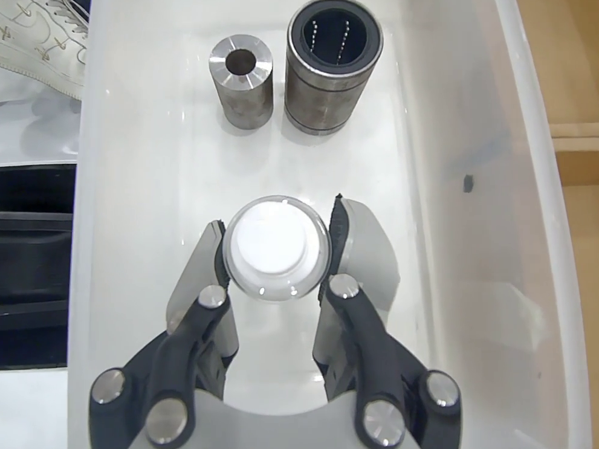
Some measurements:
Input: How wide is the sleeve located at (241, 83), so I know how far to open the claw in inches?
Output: Around 1.4 inches across.
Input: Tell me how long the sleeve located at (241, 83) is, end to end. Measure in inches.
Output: 2.3 inches, roughly.
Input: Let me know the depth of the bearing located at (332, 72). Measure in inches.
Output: 5.8 inches or so.
